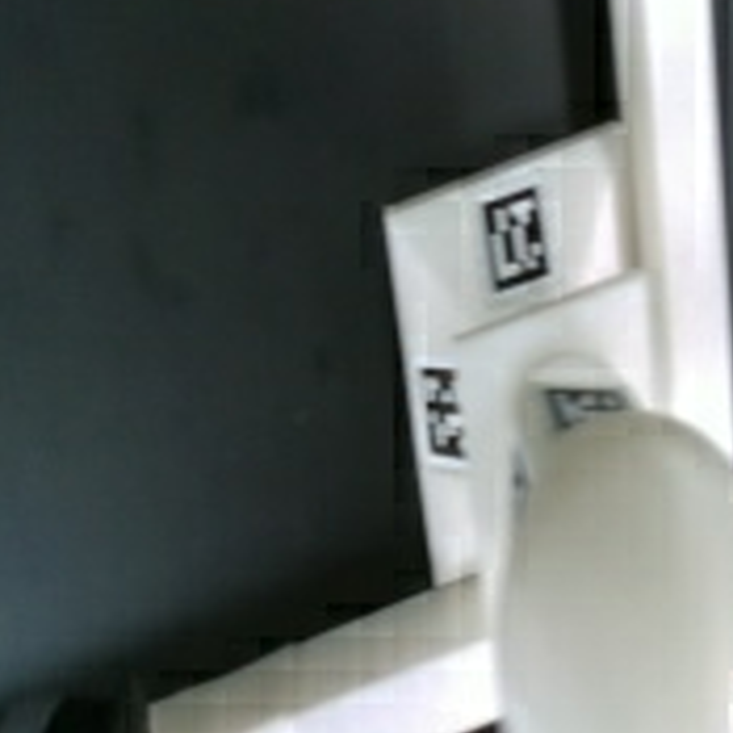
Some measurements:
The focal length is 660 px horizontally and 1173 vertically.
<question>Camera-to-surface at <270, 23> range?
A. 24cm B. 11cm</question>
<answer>A</answer>
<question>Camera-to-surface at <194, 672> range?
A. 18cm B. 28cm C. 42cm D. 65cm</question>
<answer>B</answer>
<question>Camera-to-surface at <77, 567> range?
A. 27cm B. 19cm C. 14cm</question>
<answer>A</answer>
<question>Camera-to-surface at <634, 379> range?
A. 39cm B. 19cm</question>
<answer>B</answer>
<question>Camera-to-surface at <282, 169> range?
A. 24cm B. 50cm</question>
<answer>A</answer>
